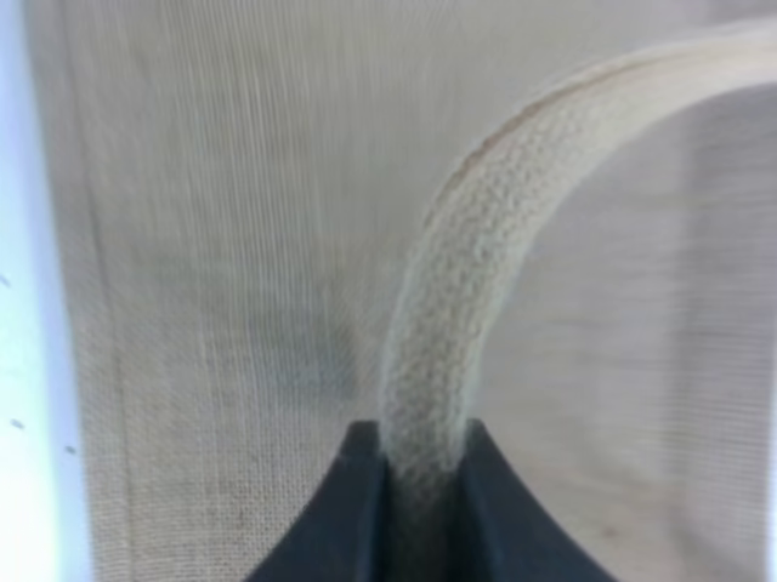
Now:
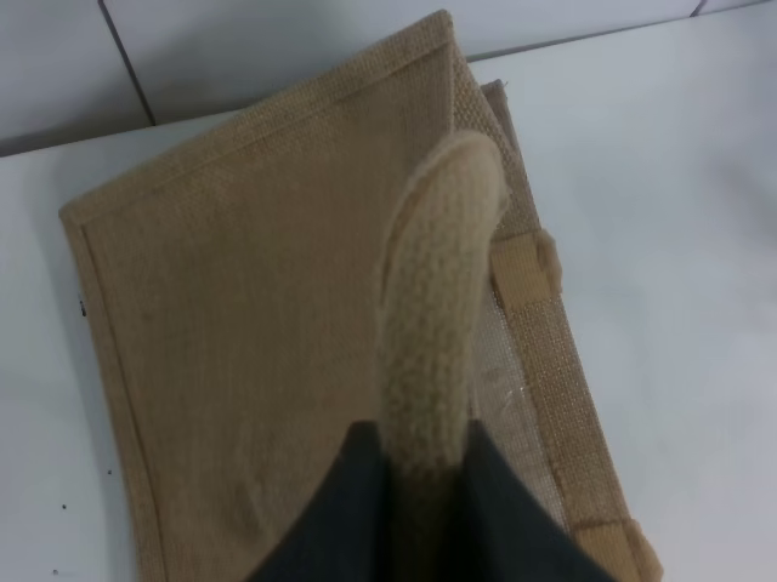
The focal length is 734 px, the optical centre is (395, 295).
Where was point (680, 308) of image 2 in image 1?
out of view
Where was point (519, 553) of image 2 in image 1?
on the gripper
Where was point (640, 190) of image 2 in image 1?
out of view
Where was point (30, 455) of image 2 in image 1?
out of view
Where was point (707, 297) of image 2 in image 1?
out of view
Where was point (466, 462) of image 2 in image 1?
on the gripper
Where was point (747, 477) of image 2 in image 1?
out of view
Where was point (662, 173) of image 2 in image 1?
out of view
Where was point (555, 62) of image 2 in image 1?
out of view
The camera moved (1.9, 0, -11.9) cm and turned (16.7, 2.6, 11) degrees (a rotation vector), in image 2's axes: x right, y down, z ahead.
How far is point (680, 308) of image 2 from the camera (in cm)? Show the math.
In image 1: out of view, so can't triangulate
Estimated depth: about 40.7 cm
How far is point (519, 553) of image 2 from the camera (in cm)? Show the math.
In image 1: it moves with the camera, so can't triangulate
Estimated depth: about 8.3 cm
